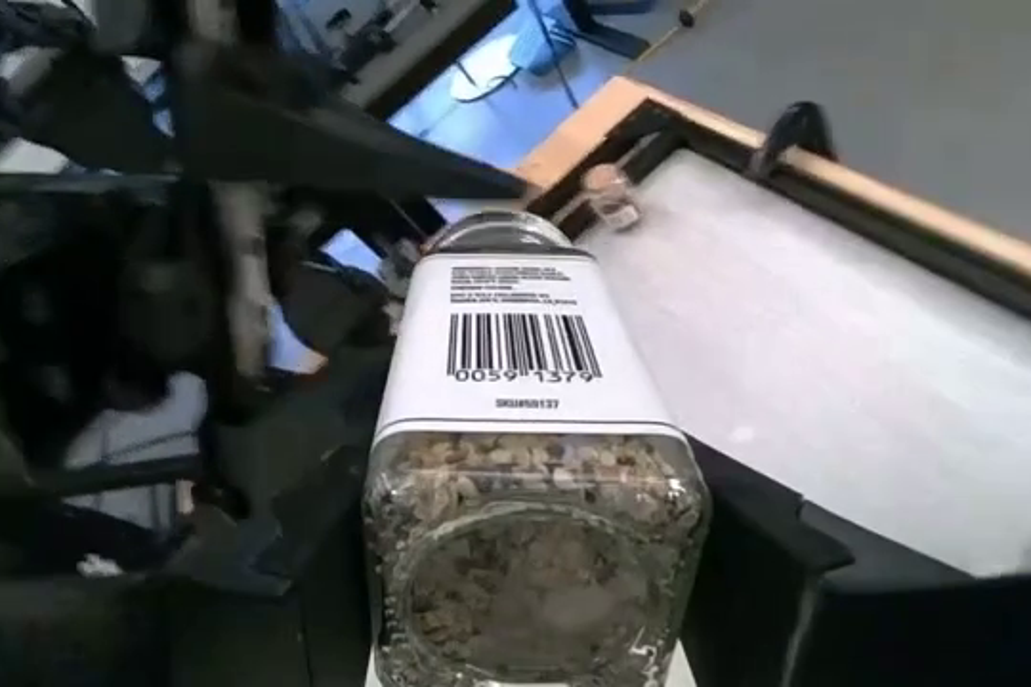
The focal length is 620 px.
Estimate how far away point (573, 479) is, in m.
0.08
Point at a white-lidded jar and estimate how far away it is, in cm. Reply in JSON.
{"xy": [537, 504], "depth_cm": 7.8}
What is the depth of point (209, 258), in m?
0.16
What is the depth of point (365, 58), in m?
0.88
